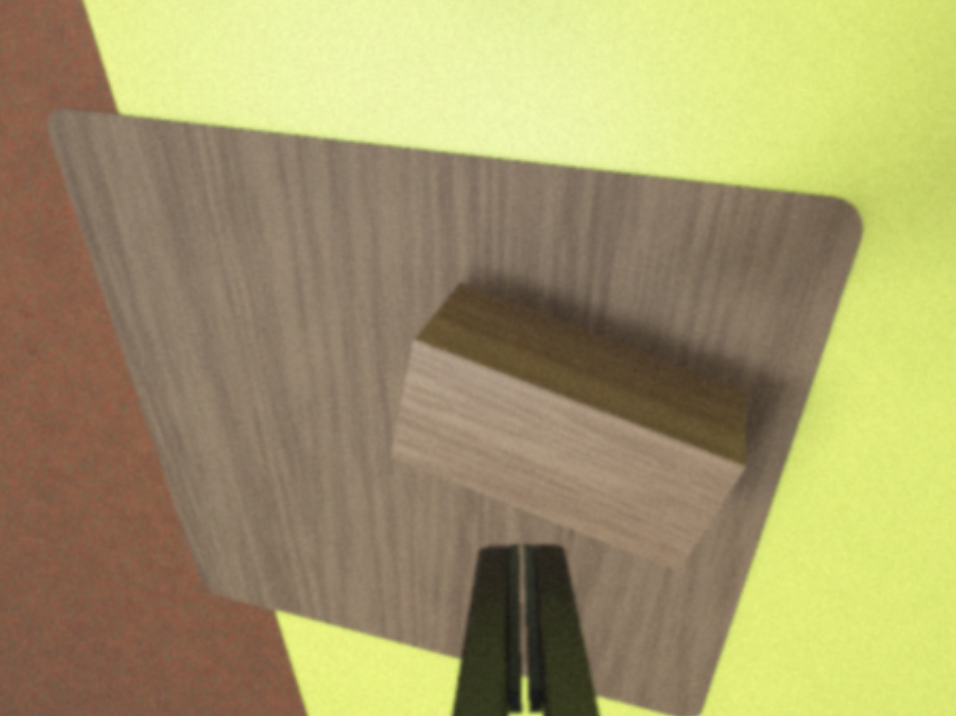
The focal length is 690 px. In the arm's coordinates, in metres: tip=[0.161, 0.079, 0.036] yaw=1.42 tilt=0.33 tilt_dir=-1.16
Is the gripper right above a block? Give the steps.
Block: at (570, 425)
Where the gripper would land: (604, 321)
Gap right in the picture ≈ -0.003 m
Gap up in the picture ≈ -0.015 m
Picture right, in the arm's axes = (cos(yaw), sin(yaw)) = (cos(1.42), sin(1.42)) = (0.150, 0.989)
Picture up, in the arm's axes = (-sin(yaw), cos(yaw)) = (-0.989, 0.150)
Move = gap right × picture right + gap up × picture up = -0.003 × (0.150, 0.989) + (-0.015) × (-0.989, 0.150) = (0.014, -0.005) m
Goal = tip + move = (0.161, 0.079) + (0.014, -0.005) = (0.175, 0.074) m
Distance to move = √(0.014² + (-0.005)²) = 0.015 m
Lined up (within 0.02 m)? 0.015 < 0.02, so yes
